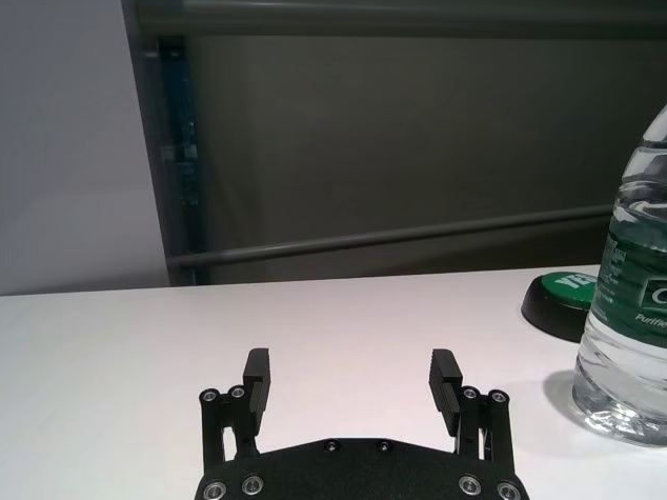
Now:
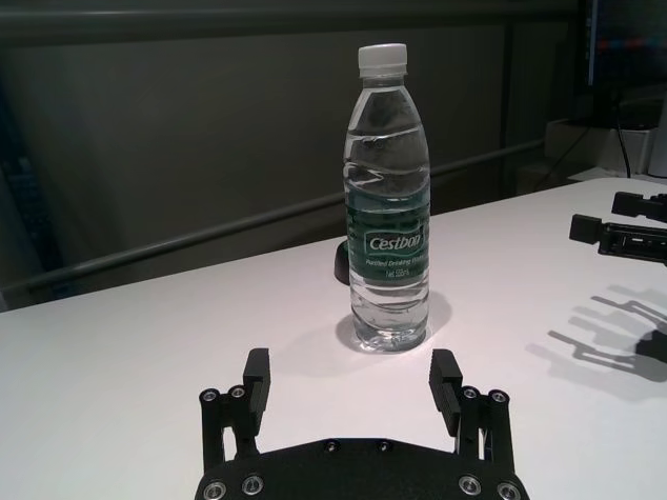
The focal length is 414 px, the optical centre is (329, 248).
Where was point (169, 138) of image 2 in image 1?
[325, 138]
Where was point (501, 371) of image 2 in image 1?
out of view
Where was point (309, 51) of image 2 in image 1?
[483, 58]
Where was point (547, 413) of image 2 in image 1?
out of view
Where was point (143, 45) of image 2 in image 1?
[317, 43]
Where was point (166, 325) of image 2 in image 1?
[329, 339]
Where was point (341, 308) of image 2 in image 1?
[542, 362]
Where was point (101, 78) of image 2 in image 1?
[273, 73]
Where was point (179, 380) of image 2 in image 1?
[353, 412]
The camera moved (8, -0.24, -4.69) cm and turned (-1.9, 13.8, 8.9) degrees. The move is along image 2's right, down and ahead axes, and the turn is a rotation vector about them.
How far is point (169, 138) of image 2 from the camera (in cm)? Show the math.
In image 1: (325, 138)
Lens distortion: small
With the camera's turn undone = (325, 138) rotated by (1.9, -13.8, -8.9) degrees = (204, 129)
Disparity in x = 204 − 169 = 35 px
Pixels from centre = 204 − 329 = -125 px
Depth = (focal length × move right − pixels from centre × move ahead) / disparity = (414 × 8 − (-125) × (-4.69)) / 35 = (3312 − 586.25) / 35 = 2725.75 / 35 = 77.9 cm
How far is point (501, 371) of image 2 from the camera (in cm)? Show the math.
In image 1: out of view, so can't triangulate
Estimated depth ≈ 28.6 cm
